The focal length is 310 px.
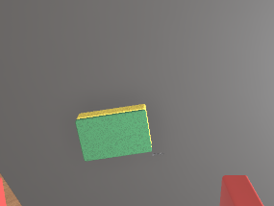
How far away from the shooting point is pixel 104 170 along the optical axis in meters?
0.473

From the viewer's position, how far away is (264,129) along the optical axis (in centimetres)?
44.9

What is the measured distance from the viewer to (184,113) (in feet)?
1.451

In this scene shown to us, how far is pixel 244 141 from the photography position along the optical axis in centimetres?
45.6

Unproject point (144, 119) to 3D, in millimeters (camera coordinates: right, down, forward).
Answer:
(11, 22, 415)

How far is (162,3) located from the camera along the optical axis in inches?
15.51

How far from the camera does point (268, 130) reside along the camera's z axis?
0.450 m

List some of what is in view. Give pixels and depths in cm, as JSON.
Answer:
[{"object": "sponge", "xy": [114, 132], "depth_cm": 42.2}]

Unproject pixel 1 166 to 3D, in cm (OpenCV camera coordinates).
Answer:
(-20.1, 9.5, 47.2)

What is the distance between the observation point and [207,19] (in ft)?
1.312

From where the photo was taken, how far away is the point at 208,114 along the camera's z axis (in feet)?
1.451
